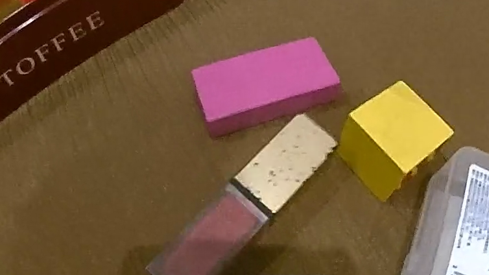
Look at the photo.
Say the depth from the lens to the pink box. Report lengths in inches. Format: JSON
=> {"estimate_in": 6.7}
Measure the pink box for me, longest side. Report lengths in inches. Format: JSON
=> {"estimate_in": 2.4}
